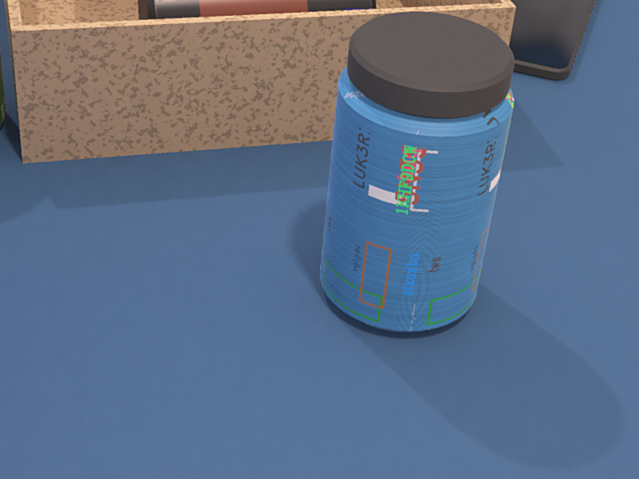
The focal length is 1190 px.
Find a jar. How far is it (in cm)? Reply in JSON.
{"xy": [414, 168], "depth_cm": 46.9}
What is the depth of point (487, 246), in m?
0.58
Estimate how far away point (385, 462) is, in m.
0.46
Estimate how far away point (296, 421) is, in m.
0.48
